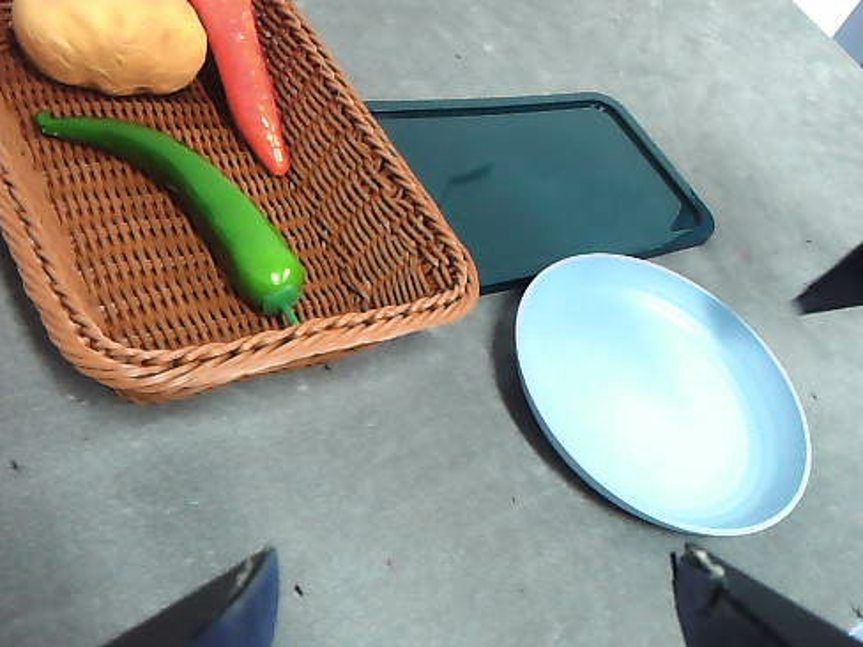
(1) What move in the gripper's own frame would carry the fingertips to the yellow-orange fruit, in cm? Use a full sentence.
Solution: The gripper-frame move from the fingertips to the yellow-orange fruit is 18.3 centimetres left, 10.6 centimetres up and 32.4 centimetres forward.
(2) Gripper frame: the pepper's up/down offset from the tool axis, in cm? Use a full sentence.
Solution: On the wrist cam picture, the pepper is away from where the fingers aim, vertically, by 3.3 centimetres up.
(3) How far the fingers are from the blue plate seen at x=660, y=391, in cm? Use a full sentence.
Solution: The straight-line distance between the gripper tips and the blue plate is 38.3 centimetres.
